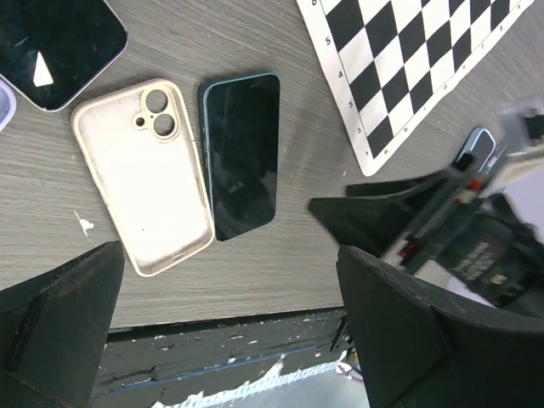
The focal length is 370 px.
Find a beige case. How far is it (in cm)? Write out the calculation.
Pixel: (144, 163)
Opposite edges: (102, 195), (198, 156)
Size in pixels = √((198 − 102)² + (195 − 156)²) = 104 px
Actual size ≈ 7.9 cm
Distance = focal length × actual size / size in pixels = 370 × 7.9 / 104 = 28.1 cm
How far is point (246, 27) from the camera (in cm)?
27.0
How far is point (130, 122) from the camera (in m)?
0.25
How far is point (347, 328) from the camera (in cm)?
57.7
